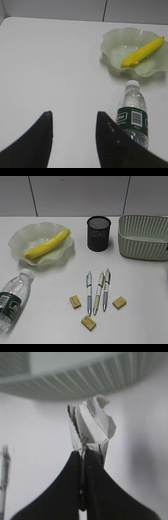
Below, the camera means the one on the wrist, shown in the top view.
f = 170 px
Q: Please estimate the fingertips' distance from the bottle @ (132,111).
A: Distance is 254 millimetres.
